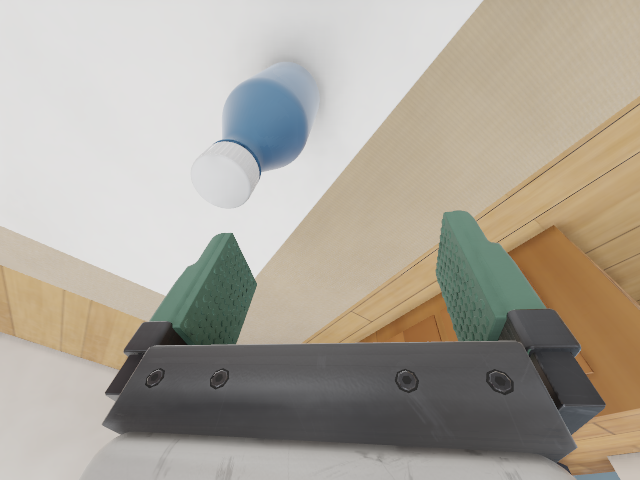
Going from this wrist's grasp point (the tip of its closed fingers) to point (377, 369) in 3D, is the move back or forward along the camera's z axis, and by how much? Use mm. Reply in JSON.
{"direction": "back", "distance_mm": 72}

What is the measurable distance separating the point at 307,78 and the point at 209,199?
0.157 metres

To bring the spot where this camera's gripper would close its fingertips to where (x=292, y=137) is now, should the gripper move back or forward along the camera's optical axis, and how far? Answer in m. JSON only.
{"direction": "forward", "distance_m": 0.037}

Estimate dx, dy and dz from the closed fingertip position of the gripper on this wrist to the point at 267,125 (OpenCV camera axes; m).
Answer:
(-0.038, -0.071, 0.019)

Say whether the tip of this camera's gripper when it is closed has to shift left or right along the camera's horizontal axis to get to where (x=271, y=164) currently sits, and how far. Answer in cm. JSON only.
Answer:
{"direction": "left", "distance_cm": 3.7}

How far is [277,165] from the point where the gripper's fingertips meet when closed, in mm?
77

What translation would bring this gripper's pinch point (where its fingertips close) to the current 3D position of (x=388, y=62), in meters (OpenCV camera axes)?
(0.053, -0.164, 0.104)

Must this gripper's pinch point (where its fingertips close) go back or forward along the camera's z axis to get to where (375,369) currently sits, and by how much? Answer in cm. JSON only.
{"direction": "back", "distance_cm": 7.2}

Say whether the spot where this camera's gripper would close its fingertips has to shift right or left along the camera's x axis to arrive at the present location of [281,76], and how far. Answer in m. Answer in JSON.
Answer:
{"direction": "left", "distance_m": 0.035}

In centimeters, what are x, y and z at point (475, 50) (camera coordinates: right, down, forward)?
(34.2, -41.6, 58.4)

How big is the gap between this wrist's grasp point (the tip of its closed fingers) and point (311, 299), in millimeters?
1088

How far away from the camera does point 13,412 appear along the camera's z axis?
4.995ft

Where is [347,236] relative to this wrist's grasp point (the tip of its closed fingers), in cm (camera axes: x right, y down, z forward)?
(9.0, -1.9, 81.2)

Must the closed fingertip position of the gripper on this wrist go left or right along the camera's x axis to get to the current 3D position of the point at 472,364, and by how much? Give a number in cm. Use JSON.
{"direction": "right", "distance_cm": 2.4}

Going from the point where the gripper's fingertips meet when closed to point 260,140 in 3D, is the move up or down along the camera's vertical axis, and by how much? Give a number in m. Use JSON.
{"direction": "up", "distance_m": 0.061}

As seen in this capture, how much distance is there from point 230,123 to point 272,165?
3.2 cm

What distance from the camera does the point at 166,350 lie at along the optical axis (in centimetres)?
7.3

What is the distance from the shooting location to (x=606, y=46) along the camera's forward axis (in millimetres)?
560

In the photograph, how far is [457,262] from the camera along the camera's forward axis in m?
0.096
